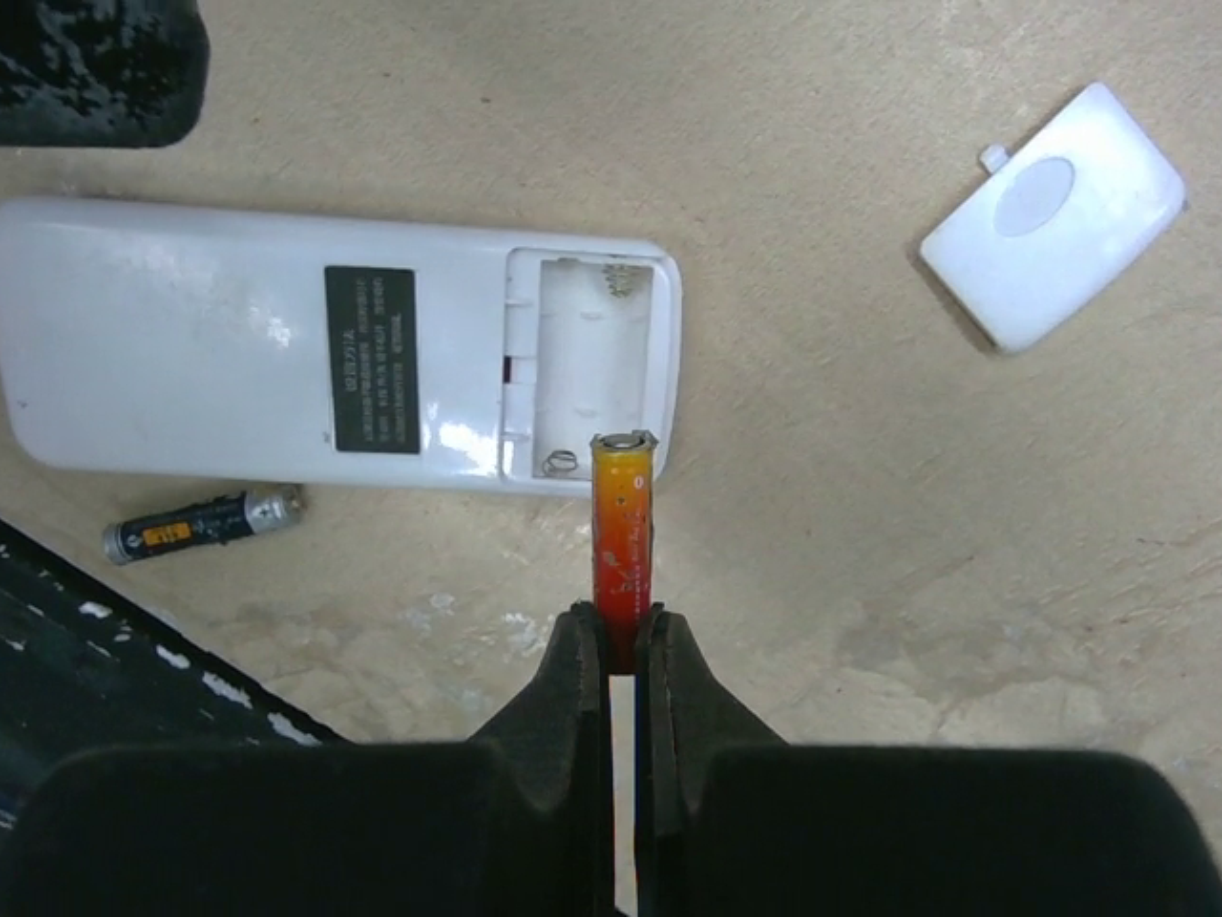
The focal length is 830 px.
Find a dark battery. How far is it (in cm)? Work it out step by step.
Position in the image: (262, 511)
Edges: (104, 549), (300, 500)
Size in the image = sqrt((300 - 104)**2 + (549 - 500)**2) = 202 px
Physical size ~ 4.4 cm
Distance from the camera = focal length * physical size / size in the image = 830 * 4.4 / 202 = 18.1 cm
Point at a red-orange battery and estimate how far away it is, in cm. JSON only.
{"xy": [621, 449], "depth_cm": 13.4}
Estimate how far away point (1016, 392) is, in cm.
19.0
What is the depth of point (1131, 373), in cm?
19.0
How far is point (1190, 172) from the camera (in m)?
0.176
